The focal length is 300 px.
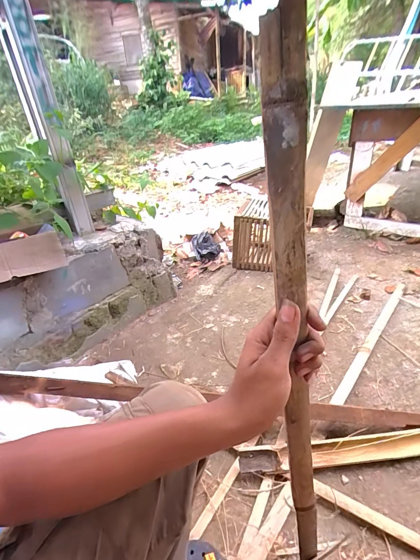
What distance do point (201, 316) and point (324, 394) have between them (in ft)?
1.914

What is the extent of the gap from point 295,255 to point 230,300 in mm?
1165

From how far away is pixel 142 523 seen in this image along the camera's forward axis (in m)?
0.317

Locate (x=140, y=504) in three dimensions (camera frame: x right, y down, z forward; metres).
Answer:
(-0.072, 0.234, 0.317)

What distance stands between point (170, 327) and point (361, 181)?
1.424 m

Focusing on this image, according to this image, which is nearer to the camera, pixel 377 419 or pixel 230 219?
pixel 377 419

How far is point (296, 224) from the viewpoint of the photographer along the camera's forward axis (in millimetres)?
235

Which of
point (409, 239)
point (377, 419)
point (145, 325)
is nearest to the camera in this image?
point (377, 419)

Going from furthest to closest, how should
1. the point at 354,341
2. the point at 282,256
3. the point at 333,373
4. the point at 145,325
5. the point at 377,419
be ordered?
the point at 145,325, the point at 354,341, the point at 333,373, the point at 377,419, the point at 282,256

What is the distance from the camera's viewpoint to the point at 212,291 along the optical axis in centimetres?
148.3

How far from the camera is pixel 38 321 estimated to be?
102.7 cm

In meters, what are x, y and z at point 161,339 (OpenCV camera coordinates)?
(-0.191, 0.235, 1.202)

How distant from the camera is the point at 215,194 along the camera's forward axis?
2.807 meters

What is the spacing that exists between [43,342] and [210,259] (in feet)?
3.083

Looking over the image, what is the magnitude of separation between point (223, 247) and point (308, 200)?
87.8cm

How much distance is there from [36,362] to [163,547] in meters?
0.832

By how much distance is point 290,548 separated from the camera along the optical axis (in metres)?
0.612

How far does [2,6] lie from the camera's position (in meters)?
0.841

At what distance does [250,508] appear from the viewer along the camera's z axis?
0.684m

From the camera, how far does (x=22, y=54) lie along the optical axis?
0.939 metres

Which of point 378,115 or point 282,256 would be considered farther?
point 378,115

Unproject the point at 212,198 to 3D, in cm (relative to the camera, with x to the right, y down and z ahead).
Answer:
(1.9, -72.1, 269.2)
